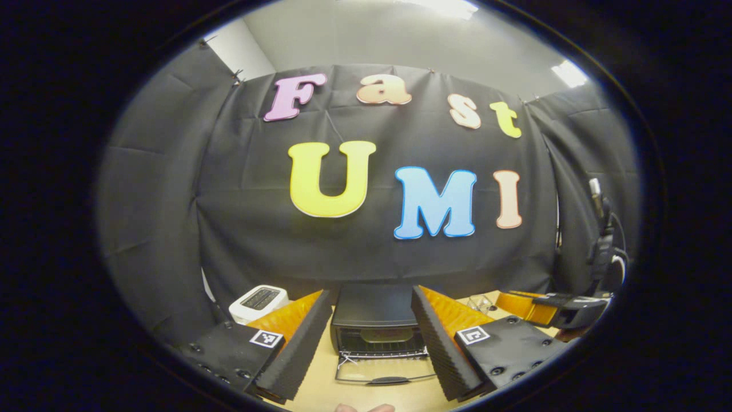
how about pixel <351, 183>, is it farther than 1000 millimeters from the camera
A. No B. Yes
A
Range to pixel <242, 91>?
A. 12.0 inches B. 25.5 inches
B
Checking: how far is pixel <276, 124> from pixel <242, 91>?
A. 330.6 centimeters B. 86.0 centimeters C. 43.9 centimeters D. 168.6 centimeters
C
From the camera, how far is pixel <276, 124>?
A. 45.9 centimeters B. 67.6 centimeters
B
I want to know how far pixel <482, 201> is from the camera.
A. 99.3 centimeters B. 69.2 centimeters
B
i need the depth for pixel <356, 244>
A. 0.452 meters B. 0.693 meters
B
